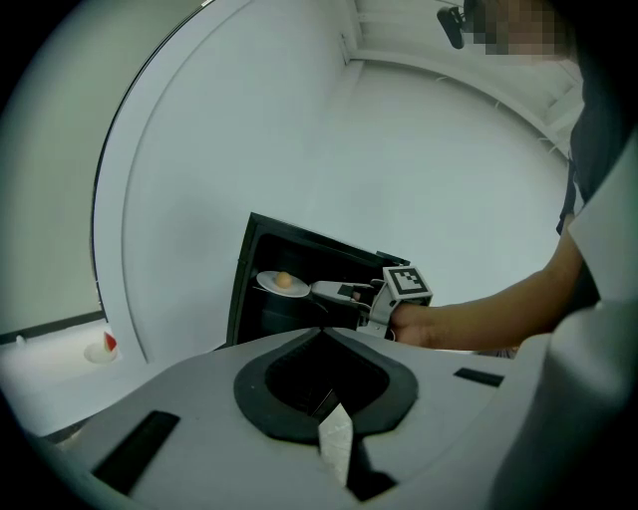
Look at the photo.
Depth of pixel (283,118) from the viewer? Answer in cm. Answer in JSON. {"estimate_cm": 64.8}
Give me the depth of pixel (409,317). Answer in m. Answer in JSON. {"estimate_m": 0.179}
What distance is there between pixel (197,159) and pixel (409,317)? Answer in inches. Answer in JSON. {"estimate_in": 29.4}
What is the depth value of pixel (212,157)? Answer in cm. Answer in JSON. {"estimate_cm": 45.2}
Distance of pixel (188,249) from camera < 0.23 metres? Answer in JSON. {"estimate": false}
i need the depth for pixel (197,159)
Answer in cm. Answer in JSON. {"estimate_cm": 40.5}
